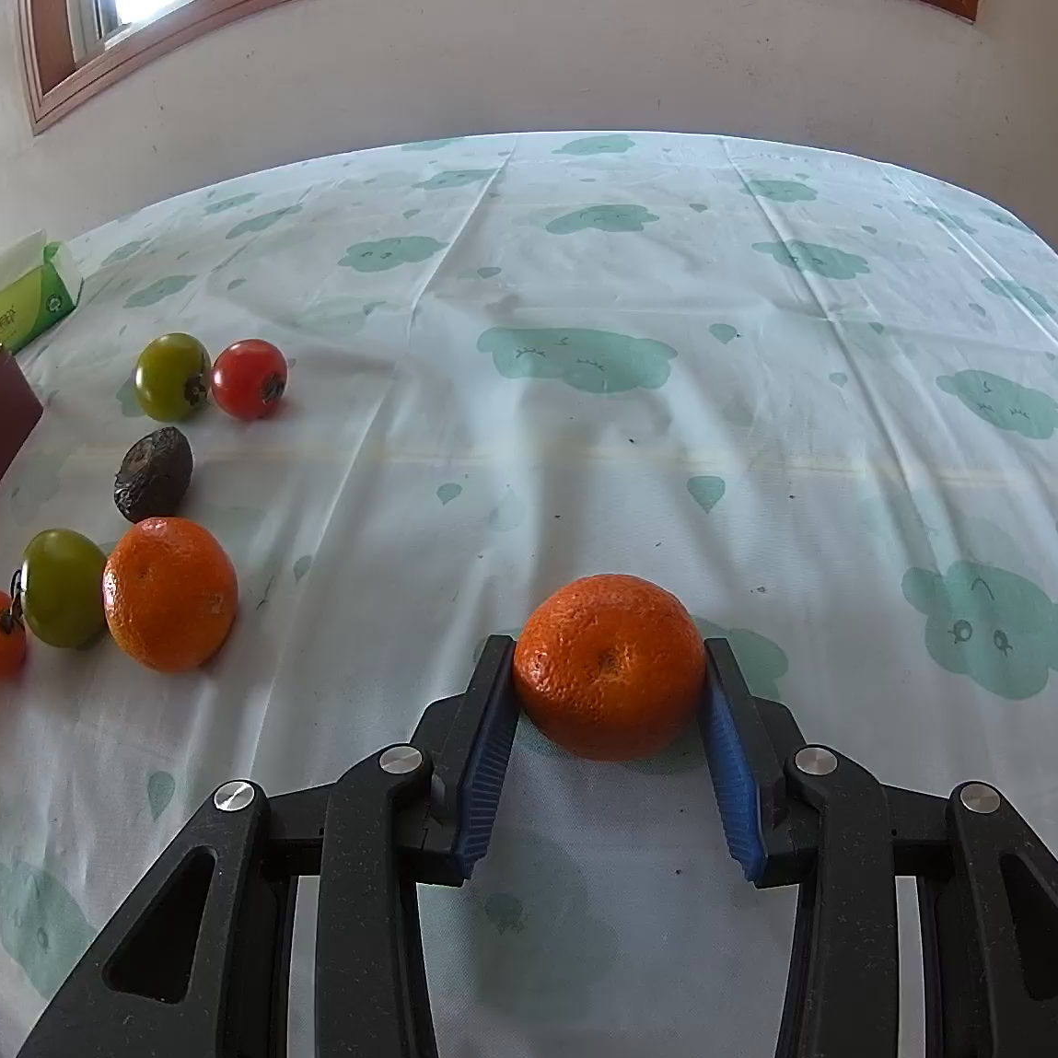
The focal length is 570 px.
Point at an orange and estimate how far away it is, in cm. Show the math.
Position in the image: (609, 661)
Opposite edges: (512, 667), (703, 667)
Span in the image = 703 - 512 = 191 px
Real span ≈ 3.7 cm
Depth = focal length · real span / span in the image = 570 · 3.7 / 191 = 11.0 cm
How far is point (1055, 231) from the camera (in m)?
0.618
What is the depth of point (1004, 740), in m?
0.111
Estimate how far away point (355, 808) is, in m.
0.065
